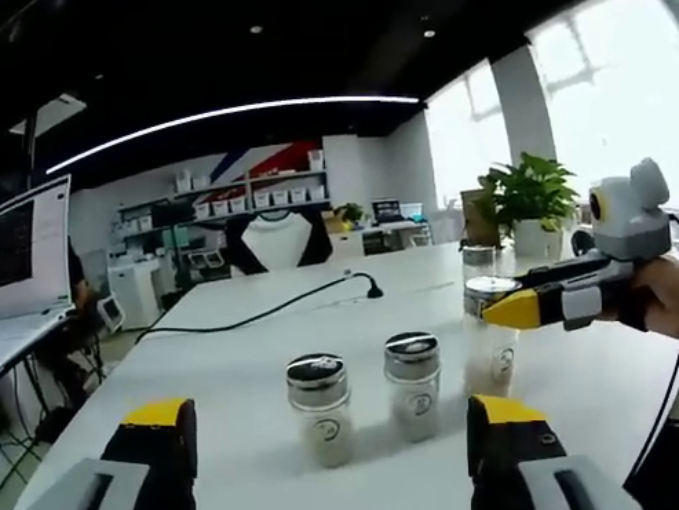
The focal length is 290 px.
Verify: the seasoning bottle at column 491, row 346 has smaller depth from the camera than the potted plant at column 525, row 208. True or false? True
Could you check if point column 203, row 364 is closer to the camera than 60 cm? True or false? True
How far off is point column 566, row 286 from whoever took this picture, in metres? 0.158 m
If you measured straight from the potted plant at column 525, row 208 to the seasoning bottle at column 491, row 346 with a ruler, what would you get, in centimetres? 82.9 cm
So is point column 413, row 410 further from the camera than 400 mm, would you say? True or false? False
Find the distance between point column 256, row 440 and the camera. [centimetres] 22.4 cm
